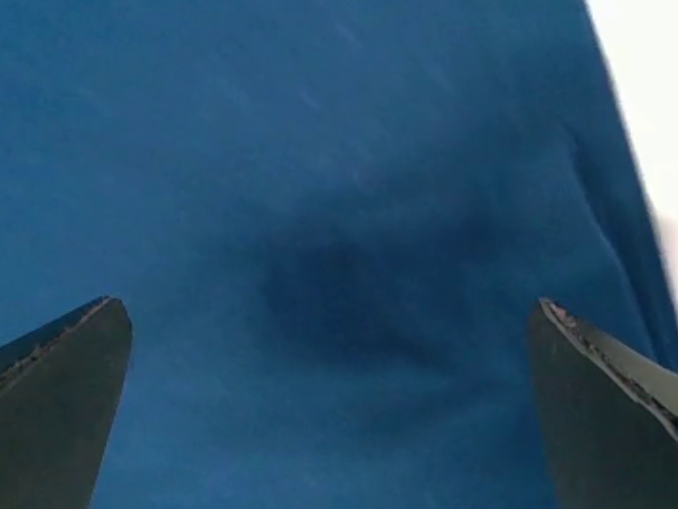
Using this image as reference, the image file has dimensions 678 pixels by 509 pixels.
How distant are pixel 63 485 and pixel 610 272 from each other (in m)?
0.14

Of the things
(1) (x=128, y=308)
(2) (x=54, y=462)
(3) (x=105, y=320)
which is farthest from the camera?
(1) (x=128, y=308)

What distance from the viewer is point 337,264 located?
0.21 m

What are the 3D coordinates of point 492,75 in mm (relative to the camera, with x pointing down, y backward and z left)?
(-44, -181, -38)

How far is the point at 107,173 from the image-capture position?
8.61 inches

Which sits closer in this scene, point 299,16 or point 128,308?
point 299,16

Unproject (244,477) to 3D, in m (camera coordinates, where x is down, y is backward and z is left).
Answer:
(0.073, -0.247, 0.031)

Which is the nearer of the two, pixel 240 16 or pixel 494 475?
pixel 240 16

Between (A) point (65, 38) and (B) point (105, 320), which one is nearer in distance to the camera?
(B) point (105, 320)

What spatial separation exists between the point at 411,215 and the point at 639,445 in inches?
4.43

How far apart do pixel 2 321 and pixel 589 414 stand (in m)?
0.20

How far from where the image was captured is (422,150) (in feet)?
0.63

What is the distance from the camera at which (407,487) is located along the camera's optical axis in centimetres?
23.1

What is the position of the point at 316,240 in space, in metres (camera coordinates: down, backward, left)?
(-0.004, -0.210, 0.006)

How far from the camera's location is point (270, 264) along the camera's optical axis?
216mm

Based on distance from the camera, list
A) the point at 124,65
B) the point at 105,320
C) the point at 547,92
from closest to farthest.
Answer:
the point at 105,320 < the point at 547,92 < the point at 124,65

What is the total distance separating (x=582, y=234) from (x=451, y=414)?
2.63 inches

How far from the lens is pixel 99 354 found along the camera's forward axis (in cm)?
13.6

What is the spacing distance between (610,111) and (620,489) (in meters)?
0.10

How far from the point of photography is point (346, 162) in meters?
0.20

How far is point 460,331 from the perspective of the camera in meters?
0.21

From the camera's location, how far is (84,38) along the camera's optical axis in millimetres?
205

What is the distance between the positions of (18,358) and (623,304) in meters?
0.15
